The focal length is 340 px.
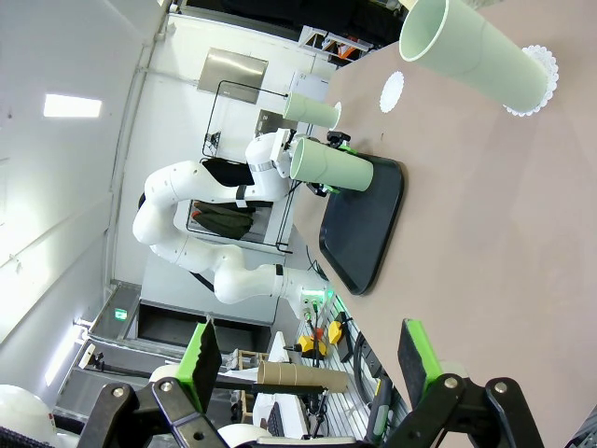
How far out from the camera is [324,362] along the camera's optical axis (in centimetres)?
107.8

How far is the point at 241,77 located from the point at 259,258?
8.110 feet

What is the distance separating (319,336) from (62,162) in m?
2.850

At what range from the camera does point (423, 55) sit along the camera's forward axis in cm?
26.3

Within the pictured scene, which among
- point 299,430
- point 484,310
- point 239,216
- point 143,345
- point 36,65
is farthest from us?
point 239,216

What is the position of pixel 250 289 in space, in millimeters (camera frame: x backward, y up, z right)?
(-1103, -192, -167)

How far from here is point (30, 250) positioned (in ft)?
7.140

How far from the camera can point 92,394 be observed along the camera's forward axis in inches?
112.71

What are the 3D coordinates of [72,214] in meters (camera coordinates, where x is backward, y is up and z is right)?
(-2.917, 0.181, -2.345)

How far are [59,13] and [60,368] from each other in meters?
3.493

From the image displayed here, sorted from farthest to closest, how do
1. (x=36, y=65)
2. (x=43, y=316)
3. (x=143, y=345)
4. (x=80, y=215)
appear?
(x=143, y=345)
(x=80, y=215)
(x=43, y=316)
(x=36, y=65)

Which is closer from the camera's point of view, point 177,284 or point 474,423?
point 474,423

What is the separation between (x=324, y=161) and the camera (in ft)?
2.101

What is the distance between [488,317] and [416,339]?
0.272m

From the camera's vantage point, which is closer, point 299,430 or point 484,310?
point 484,310

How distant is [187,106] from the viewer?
158.91 inches

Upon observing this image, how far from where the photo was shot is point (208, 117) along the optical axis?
4.112 meters

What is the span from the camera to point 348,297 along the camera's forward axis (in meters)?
0.685

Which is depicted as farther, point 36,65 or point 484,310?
point 36,65

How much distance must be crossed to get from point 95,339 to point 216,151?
2.811 meters

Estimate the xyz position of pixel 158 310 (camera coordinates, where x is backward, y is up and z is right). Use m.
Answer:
(-4.630, -1.165, -2.118)

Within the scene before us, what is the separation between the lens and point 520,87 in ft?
0.909

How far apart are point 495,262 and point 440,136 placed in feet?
0.756
